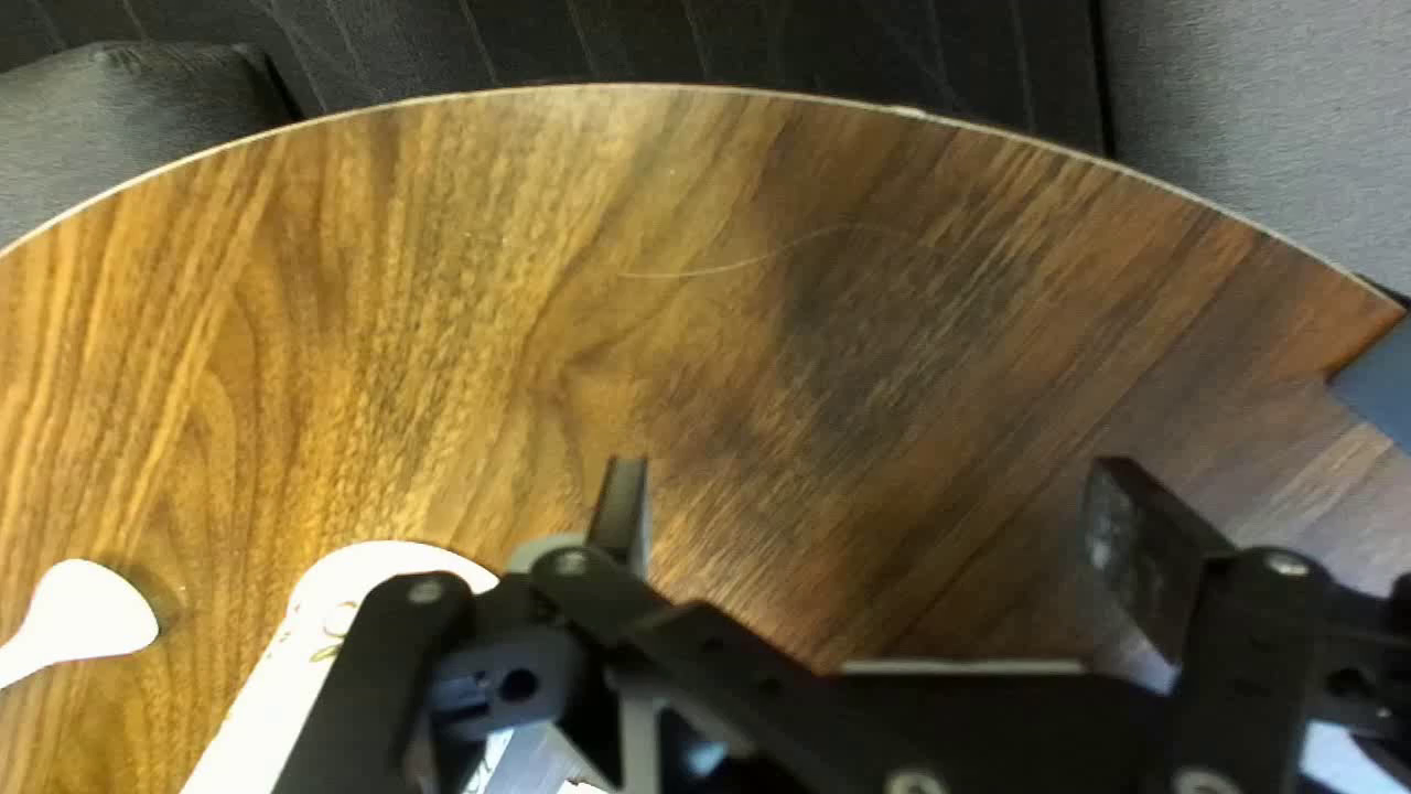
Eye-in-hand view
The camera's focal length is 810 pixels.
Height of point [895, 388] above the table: 0cm.
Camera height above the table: 20cm.
